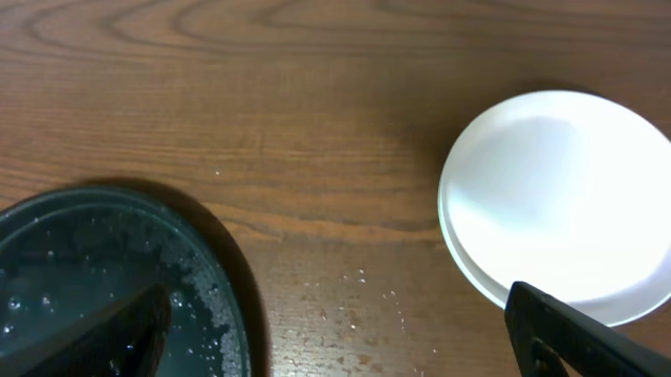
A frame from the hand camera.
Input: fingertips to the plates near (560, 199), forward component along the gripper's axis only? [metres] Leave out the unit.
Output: 0.185
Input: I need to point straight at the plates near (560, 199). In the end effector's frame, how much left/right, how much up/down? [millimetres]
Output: right 192, down 57
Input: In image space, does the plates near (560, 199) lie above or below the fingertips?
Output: above
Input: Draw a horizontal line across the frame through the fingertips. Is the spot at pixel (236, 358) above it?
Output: no
